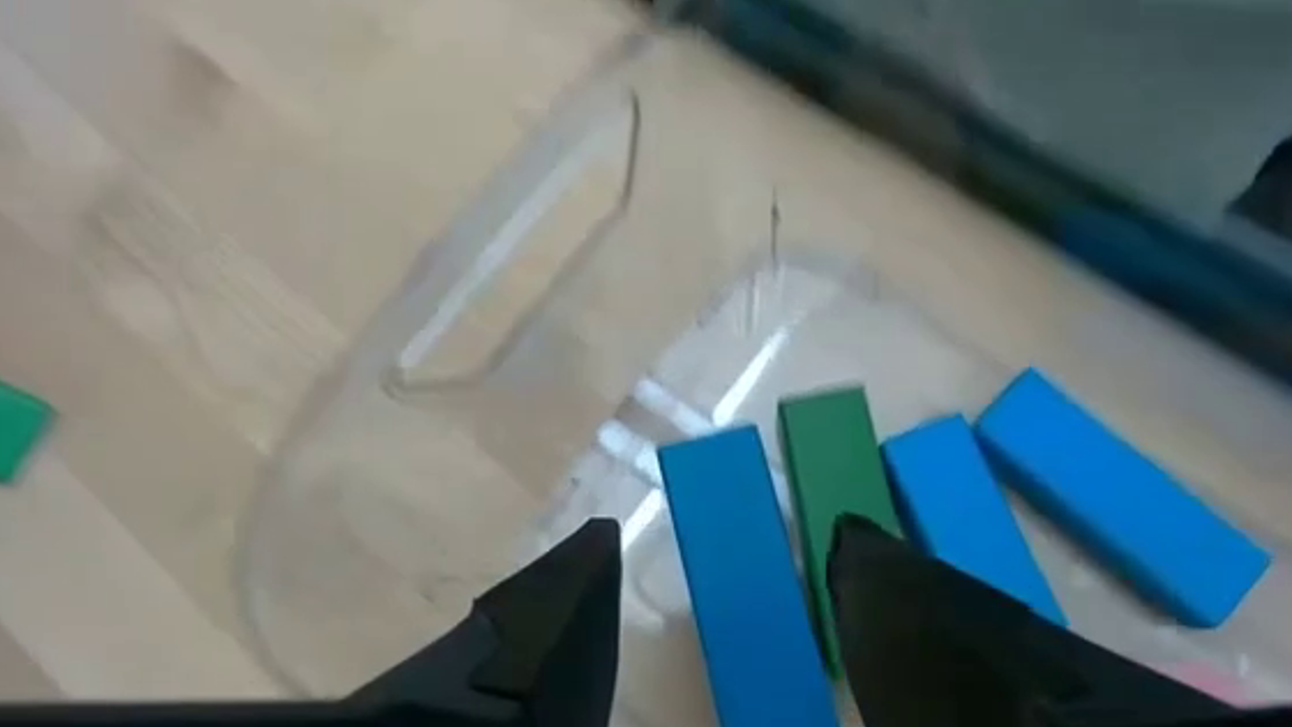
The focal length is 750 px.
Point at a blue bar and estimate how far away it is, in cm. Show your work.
Position in the image: (764, 665)
Edge pixels: (694, 620), (801, 591)
Span in pixels = √((801 - 694)² + (620 - 591)²) = 111 px
True span ≈ 2.9 cm
Distance from the camera = focal length · true span / span in pixels = 750 · 2.9 / 111 = 19.6 cm
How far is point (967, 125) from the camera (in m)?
0.22
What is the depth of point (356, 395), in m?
0.24
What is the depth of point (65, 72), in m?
0.29
